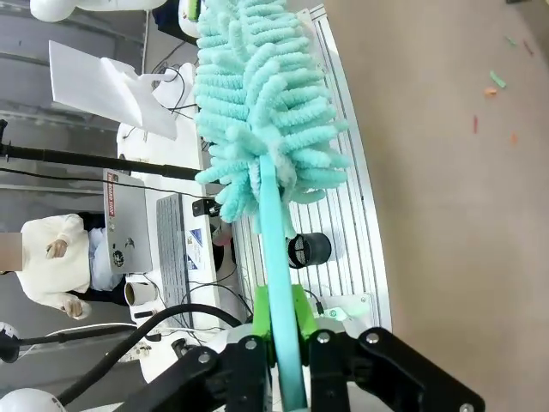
between the spot at (526, 183) and the handle at (276, 257) which is further from camera
Write "missing" for anything that's not in the picture. -> The spot at (526, 183)
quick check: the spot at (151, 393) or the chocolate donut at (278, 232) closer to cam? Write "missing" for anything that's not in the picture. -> missing
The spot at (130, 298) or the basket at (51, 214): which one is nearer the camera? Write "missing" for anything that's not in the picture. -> missing
What is the distance between the camera and the spot at (251, 276)? Use inches. -> 35.2 in
How far is the spot at (51, 316) from me, looking through this camera? Use inches. -> 67.5 in
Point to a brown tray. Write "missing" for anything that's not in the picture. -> missing
